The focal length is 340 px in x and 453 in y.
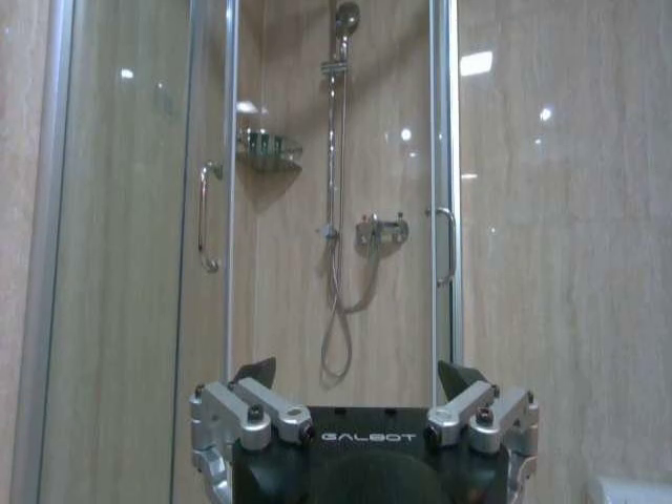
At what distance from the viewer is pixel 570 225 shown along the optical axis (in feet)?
3.69

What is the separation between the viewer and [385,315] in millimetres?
1270

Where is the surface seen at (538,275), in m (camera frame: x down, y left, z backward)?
(0.048, -0.657, -1.140)

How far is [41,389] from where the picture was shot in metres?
0.70

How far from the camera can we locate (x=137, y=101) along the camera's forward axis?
75.8 cm

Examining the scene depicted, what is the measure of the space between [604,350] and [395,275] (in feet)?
2.22

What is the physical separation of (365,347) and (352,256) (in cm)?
26.3

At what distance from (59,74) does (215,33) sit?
0.41m

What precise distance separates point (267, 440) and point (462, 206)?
1.08 m

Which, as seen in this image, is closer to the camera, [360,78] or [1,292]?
[1,292]

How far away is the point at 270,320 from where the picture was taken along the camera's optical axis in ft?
4.63

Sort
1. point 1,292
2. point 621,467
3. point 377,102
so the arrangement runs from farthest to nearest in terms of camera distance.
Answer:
point 377,102
point 621,467
point 1,292

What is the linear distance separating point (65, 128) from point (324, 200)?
83.5cm

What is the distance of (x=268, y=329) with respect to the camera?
140.8 cm

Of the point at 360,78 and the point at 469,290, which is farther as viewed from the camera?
the point at 360,78

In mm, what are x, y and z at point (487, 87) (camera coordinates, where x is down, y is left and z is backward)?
(-458, -530, -1235)

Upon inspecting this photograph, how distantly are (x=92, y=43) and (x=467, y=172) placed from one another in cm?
113.3

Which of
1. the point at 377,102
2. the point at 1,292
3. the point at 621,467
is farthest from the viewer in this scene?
the point at 377,102

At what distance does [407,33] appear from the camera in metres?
1.34

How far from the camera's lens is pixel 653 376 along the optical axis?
3.357 feet

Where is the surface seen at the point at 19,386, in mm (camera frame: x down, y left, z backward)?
(195, 640, -679)

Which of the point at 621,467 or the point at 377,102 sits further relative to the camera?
the point at 377,102

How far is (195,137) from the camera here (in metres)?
0.64
